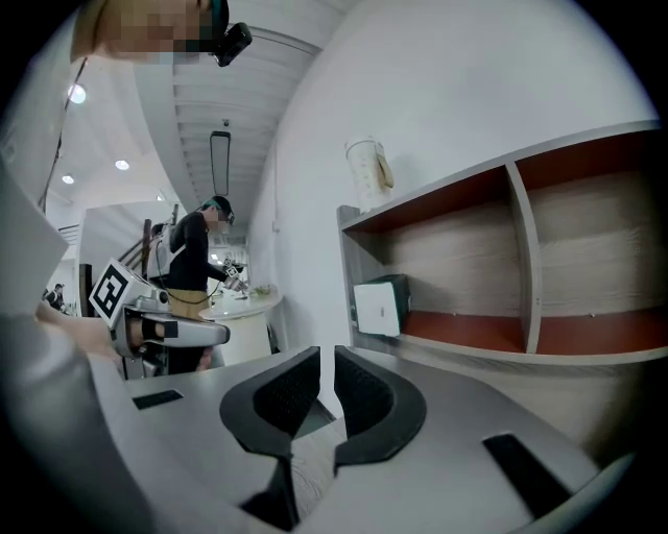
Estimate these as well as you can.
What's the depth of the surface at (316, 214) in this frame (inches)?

27.8

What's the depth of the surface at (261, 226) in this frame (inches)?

74.6

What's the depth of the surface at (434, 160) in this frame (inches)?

10.5

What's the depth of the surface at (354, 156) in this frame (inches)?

11.8

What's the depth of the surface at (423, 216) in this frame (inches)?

11.3

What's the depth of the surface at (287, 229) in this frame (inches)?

41.5

